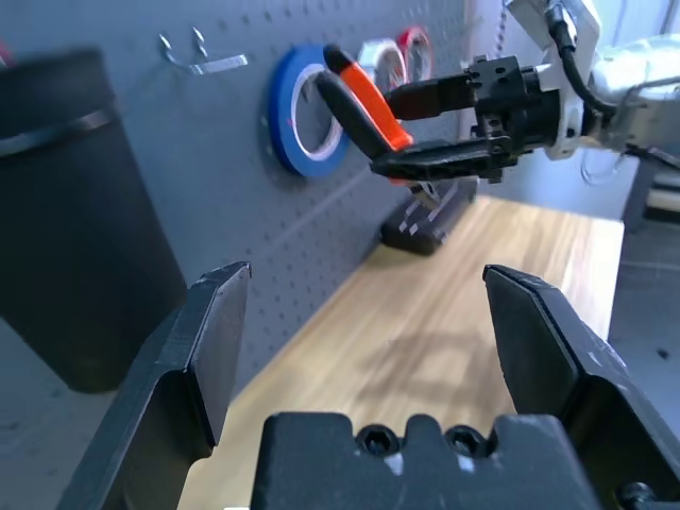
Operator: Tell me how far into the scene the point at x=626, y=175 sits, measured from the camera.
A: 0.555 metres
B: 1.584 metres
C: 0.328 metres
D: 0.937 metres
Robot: D
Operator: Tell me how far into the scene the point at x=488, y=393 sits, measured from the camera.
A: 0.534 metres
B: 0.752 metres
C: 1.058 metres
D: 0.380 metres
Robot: D
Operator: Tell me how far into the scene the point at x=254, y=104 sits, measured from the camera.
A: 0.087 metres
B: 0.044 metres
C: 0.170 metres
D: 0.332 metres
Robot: D
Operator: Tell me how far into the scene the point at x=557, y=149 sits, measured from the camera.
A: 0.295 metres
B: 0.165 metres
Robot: A
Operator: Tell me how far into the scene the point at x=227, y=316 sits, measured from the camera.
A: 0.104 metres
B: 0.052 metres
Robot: A
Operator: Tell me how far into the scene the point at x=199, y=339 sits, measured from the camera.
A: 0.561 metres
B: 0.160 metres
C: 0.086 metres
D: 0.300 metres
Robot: C
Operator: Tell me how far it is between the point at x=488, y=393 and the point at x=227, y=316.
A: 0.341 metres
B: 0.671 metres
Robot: A
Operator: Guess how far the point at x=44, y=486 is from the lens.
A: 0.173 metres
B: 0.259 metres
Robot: B
